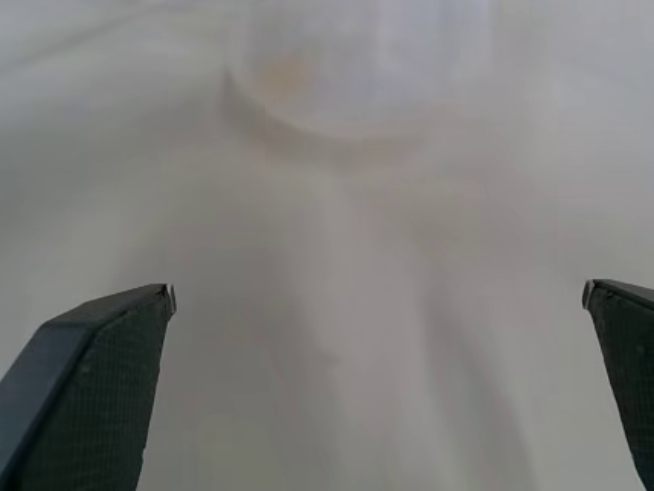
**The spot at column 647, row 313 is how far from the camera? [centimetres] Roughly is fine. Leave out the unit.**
8

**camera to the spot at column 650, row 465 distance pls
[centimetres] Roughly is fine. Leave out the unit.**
8

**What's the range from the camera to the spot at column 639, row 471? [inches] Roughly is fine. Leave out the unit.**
3

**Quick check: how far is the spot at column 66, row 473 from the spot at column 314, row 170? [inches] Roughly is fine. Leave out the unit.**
6

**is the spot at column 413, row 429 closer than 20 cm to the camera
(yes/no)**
Yes

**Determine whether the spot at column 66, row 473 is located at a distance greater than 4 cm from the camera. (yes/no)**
Yes

